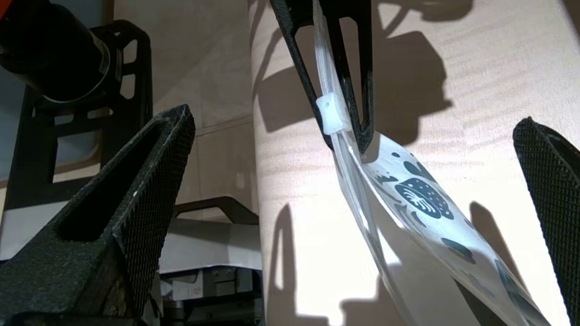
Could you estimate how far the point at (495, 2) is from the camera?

25.8 cm

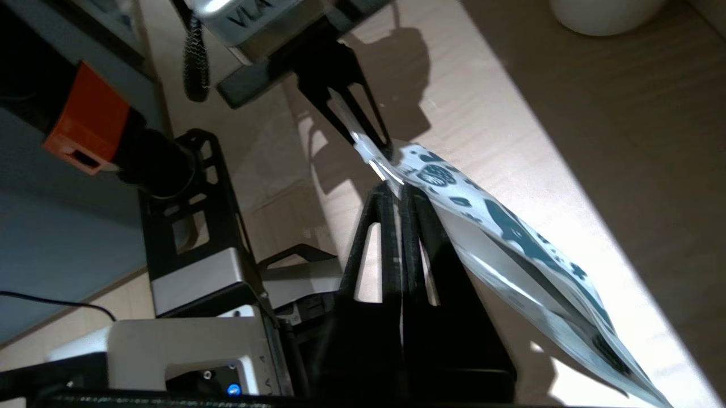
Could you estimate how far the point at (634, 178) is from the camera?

27.4 cm

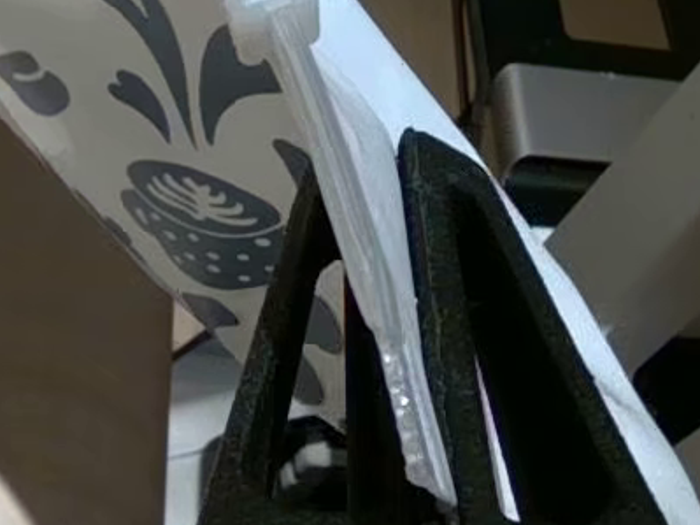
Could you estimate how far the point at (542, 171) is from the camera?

50.5 cm

